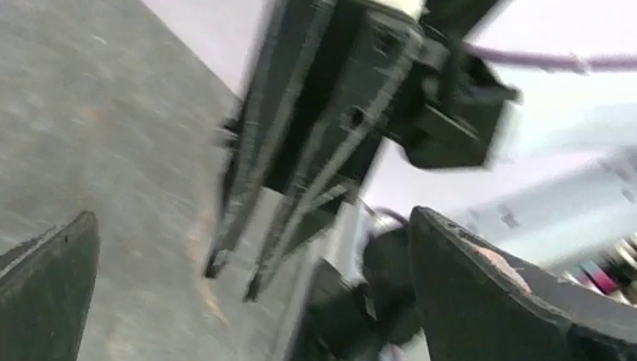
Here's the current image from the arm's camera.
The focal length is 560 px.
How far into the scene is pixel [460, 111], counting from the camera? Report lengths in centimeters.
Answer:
Around 34.0 centimetres.
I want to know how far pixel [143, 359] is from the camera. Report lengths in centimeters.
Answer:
Around 39.2 centimetres.
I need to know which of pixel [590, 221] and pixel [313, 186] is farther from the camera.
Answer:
Pixel [590, 221].
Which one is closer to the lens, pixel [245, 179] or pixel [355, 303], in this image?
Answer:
Pixel [245, 179].
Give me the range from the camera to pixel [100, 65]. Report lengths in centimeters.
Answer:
Around 55.6 centimetres.
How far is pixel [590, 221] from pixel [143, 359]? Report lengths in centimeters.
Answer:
Around 34.8 centimetres.
